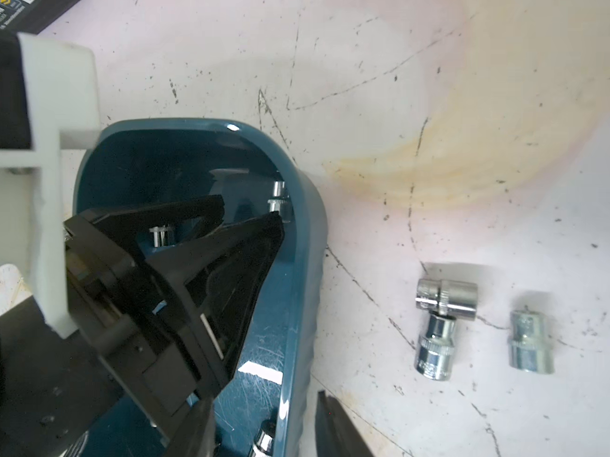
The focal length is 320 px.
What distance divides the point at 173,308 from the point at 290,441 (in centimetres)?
8.6

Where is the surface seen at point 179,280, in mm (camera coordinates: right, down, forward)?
(-47, 18, 112)

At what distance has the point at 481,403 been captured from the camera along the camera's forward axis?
0.561ft

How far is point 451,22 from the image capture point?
0.172 metres

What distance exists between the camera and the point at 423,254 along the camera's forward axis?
179 mm

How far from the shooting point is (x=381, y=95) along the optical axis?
0.184m

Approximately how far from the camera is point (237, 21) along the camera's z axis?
0.707ft

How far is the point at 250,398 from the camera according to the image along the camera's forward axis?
0.712ft

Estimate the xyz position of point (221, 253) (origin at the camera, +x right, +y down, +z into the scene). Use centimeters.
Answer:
(-3.7, 1.0, 13.6)

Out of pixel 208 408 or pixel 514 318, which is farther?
pixel 514 318

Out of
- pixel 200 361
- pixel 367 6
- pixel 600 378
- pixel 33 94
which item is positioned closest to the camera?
pixel 33 94

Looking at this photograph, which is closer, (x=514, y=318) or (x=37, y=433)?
(x=37, y=433)

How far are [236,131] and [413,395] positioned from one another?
0.161 meters

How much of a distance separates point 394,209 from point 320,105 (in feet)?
0.238

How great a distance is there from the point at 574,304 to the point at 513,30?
0.390ft

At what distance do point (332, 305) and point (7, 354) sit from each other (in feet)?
0.517

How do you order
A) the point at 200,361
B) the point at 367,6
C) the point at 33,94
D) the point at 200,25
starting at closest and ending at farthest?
the point at 33,94 < the point at 200,361 < the point at 367,6 < the point at 200,25

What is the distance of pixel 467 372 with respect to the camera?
0.173 metres

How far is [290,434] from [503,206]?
0.470 feet

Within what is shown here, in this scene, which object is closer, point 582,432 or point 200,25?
point 582,432

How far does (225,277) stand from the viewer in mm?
145

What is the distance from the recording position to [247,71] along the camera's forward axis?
214 mm

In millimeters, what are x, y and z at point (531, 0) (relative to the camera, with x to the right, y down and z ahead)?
(100, -95, 160)
